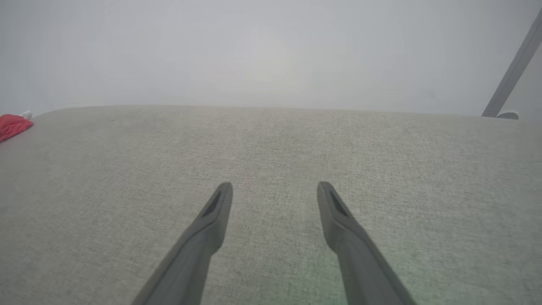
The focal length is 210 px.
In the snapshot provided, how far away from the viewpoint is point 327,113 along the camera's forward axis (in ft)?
0.904

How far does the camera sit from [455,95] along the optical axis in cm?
36.8

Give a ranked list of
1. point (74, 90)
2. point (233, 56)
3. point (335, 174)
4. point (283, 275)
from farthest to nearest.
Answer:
point (74, 90) > point (233, 56) > point (335, 174) > point (283, 275)

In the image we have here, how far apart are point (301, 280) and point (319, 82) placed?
1.215 ft

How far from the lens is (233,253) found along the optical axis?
140 millimetres

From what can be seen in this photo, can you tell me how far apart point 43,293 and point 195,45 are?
0.429 metres

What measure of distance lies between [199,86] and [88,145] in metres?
0.263

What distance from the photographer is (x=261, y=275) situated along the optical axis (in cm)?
12.8

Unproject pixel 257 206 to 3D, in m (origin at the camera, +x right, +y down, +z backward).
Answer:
(-0.009, 0.043, -0.165)

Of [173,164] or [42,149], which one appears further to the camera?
[42,149]

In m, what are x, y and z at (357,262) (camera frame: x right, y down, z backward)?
(0.029, 0.036, -0.068)

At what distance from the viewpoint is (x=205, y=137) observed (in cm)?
25.2

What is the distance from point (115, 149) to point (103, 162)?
2.3 centimetres

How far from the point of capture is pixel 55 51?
1.695 feet

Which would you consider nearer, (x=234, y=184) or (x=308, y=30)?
(x=234, y=184)

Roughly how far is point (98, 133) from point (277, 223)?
31.3 centimetres

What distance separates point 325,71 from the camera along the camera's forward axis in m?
0.398

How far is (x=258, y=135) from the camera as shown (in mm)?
244

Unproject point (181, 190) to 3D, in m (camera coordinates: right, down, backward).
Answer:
(-0.079, 0.035, -0.188)

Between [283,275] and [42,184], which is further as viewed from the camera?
[42,184]

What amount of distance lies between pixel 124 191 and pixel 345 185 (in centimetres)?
20.1

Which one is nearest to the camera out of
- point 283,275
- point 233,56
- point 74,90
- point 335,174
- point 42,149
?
point 283,275

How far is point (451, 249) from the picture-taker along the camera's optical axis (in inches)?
4.98
